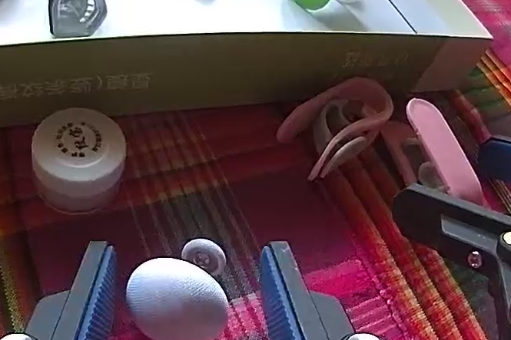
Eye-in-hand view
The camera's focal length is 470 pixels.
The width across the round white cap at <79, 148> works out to 2.5 cm.
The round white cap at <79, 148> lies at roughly 12.8 cm from the camera.
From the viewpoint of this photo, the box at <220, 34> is 14.0 cm away.
